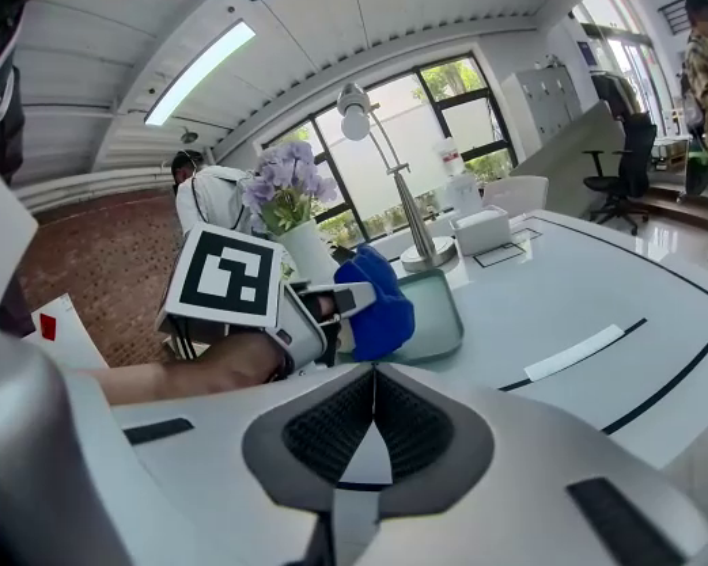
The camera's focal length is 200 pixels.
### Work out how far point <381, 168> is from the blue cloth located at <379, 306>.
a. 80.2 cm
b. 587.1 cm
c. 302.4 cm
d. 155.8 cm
c

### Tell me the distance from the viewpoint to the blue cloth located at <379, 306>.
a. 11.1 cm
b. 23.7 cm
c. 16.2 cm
b

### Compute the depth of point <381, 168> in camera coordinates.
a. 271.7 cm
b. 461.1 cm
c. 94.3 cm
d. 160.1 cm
a

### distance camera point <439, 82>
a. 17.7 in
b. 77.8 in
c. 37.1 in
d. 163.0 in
b

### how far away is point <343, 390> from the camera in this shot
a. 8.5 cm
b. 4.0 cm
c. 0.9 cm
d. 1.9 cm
a

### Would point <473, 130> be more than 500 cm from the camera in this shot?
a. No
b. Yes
a

